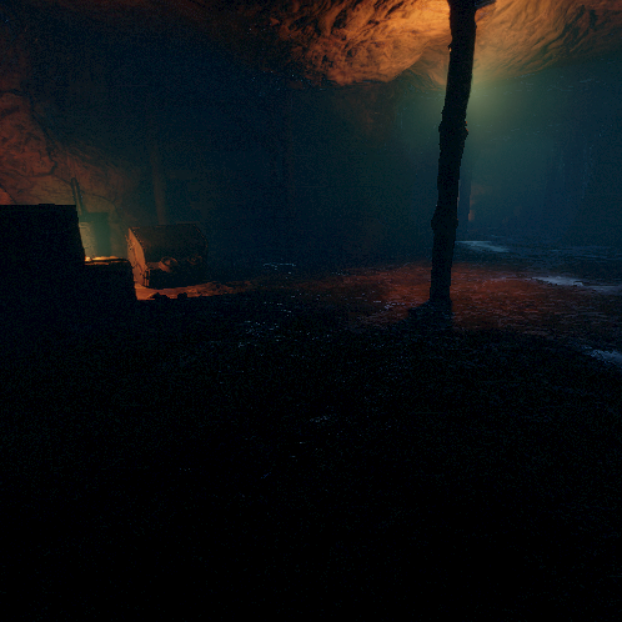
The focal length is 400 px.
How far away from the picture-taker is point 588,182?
14.9 m

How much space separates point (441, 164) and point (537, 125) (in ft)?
43.7

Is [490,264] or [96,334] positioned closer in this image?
[96,334]

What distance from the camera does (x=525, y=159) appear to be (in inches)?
918

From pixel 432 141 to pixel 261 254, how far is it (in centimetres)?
855

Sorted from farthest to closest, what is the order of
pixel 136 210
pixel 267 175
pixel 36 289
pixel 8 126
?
pixel 267 175 → pixel 136 210 → pixel 8 126 → pixel 36 289

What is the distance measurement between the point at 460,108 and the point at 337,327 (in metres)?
3.92

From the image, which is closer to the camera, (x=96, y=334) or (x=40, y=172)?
(x=96, y=334)

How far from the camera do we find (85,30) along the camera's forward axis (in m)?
9.02

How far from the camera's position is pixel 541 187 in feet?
75.3

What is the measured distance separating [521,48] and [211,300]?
8.54 meters

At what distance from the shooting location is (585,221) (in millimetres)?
15041

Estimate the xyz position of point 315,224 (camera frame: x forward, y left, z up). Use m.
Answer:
(12.61, -0.16, 2.66)

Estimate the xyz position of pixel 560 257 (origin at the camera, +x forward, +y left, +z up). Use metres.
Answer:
(11.45, -7.20, 1.51)

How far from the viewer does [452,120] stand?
21.0ft

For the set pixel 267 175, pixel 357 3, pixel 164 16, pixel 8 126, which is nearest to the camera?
pixel 357 3

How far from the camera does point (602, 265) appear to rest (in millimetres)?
9710

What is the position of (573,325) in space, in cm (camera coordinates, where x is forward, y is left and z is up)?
(567, -381, -22)

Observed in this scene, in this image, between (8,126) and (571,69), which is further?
(571,69)

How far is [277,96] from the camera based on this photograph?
1143 centimetres

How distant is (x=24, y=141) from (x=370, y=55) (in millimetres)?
7932

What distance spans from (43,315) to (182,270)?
3.10 metres

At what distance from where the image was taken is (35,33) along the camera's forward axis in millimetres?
8423
